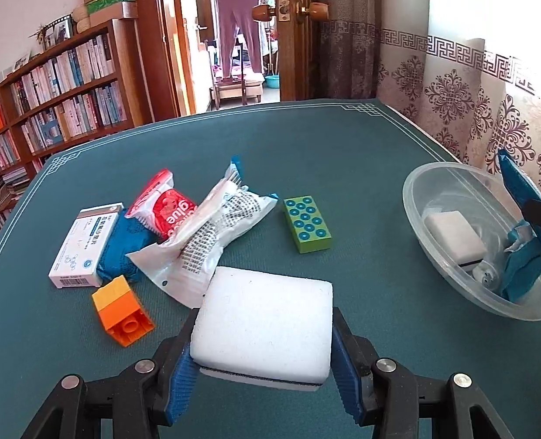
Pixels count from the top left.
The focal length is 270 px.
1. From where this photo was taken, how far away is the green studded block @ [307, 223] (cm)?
24.0 cm, roughly.
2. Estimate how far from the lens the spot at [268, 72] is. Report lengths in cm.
358.7 cm from the camera.
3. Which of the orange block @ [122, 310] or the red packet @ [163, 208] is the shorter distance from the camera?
The orange block is nearer the lens.
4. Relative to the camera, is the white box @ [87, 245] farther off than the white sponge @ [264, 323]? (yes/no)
yes
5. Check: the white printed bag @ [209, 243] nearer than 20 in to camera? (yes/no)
yes
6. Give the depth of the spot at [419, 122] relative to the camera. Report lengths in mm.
Depth: 575 mm.
